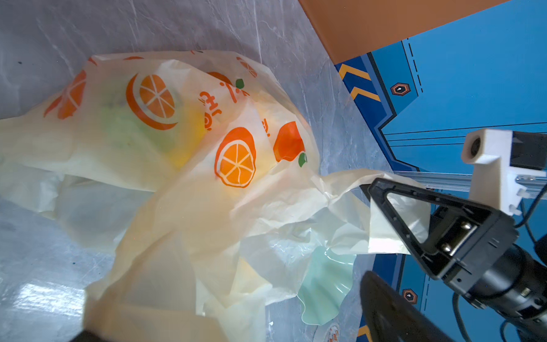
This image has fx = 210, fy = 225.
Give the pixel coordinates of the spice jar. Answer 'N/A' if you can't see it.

N/A

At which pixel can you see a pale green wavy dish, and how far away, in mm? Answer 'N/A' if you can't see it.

(325, 282), 525 mm

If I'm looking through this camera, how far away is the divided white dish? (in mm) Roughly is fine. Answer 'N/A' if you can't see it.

N/A

